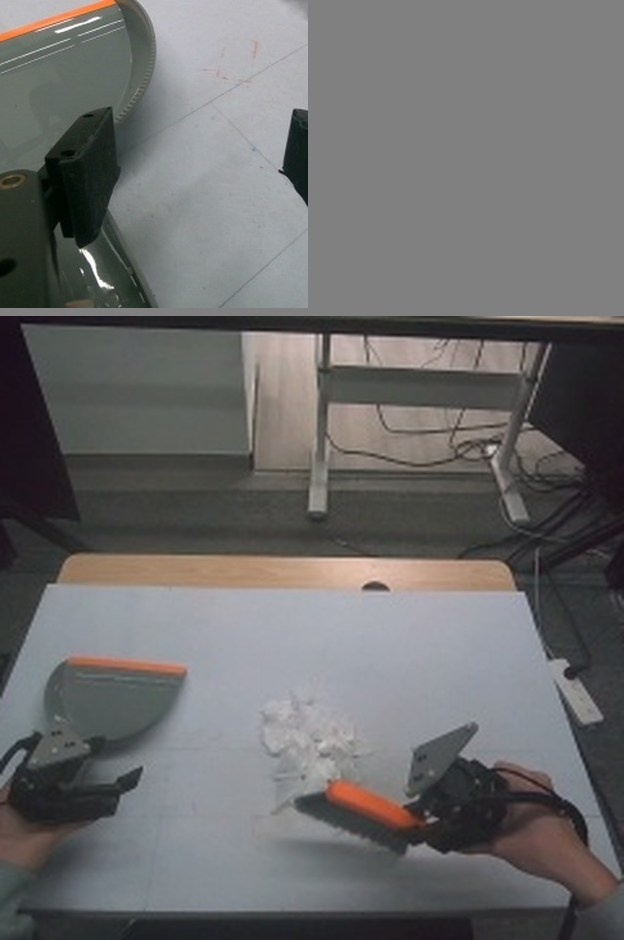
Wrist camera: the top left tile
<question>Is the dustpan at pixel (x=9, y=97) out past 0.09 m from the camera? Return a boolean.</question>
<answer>True</answer>
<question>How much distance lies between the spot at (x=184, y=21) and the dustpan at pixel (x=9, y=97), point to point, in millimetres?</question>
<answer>The distance is about 139 mm.</answer>
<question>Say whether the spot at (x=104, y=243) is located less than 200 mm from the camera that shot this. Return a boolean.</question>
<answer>True</answer>
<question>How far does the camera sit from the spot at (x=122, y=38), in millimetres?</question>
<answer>Roughly 211 mm.</answer>
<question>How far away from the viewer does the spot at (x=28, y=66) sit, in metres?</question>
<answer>0.205 m from the camera.</answer>
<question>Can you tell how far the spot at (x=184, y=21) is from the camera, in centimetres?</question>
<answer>Approximately 21.9 cm.</answer>
